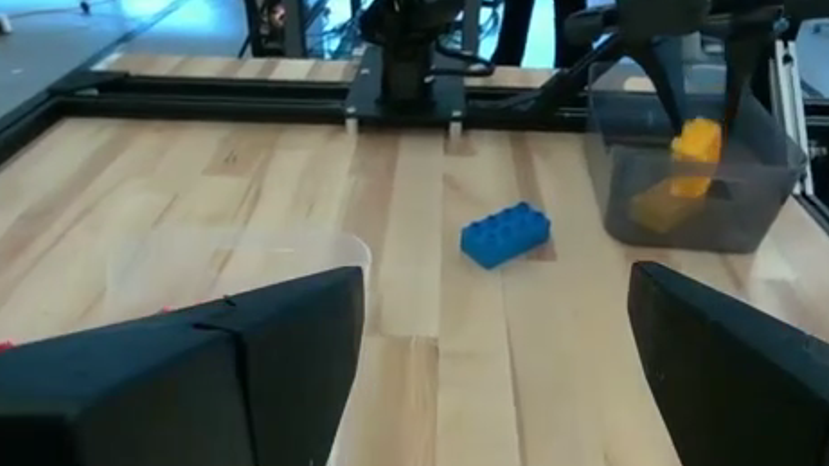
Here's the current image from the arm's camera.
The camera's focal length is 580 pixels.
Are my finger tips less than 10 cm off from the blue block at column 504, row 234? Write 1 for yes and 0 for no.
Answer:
0
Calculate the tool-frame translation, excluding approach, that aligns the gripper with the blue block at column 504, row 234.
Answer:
3.5 cm right / 12.6 cm down
